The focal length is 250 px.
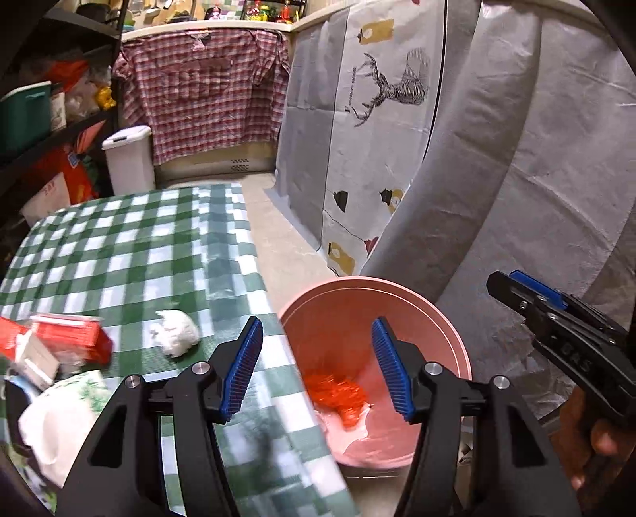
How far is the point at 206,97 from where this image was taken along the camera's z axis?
32.84 inches

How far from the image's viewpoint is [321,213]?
0.756 meters

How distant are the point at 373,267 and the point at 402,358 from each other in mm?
384

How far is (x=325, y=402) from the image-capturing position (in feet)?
1.324

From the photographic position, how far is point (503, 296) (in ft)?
0.427

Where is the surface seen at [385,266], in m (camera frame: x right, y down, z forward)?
(0.121, 0.014, 0.433)

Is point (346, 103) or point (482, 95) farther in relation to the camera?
point (346, 103)

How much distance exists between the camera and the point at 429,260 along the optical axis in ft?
1.241

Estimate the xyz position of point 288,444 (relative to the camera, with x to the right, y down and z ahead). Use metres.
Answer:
(-0.022, 0.132, 0.138)

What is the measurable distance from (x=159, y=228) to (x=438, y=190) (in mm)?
413

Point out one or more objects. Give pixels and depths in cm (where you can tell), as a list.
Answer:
- grey cloth-covered wall (517,179): 23.8 cm
- red box (68,342)
- crumpled white tissue (177,332): 16.9 cm
- green checked table (119,247): 25.4 cm
- white leaf-printed packet (60,418)
- orange plastic bag (338,394): 41.3 cm

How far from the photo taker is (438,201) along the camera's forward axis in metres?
0.331

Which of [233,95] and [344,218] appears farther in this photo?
[233,95]

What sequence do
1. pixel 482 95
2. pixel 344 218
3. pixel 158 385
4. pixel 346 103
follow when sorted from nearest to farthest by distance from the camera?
pixel 158 385 < pixel 482 95 < pixel 346 103 < pixel 344 218

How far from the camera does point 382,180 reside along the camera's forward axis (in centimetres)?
49.1

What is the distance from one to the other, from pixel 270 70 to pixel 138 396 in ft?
3.987

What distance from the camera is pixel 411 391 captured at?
0.067 metres

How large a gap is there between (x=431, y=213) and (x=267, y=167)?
1123 mm
